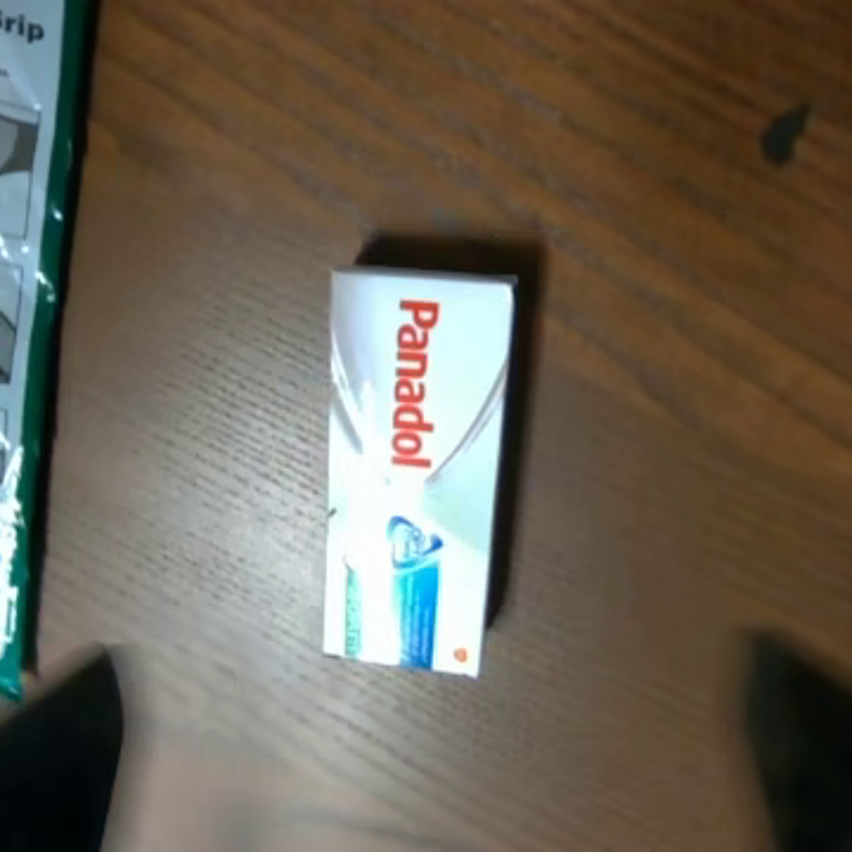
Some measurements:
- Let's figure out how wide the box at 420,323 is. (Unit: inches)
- roughly 2 inches
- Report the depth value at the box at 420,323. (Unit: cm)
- Approximately 21 centimetres.
